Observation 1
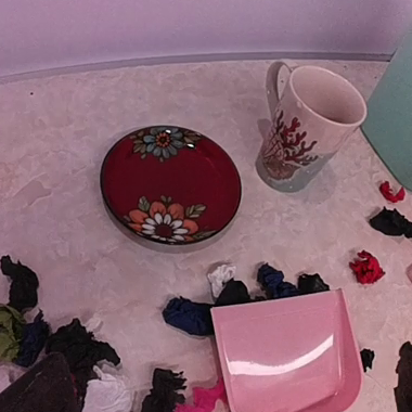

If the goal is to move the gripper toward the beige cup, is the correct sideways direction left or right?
right
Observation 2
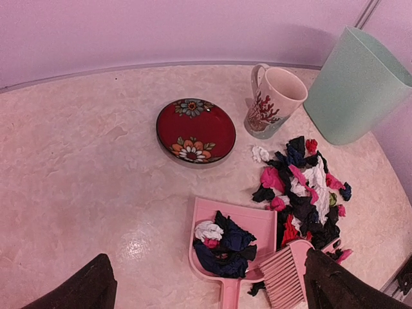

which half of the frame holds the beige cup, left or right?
right
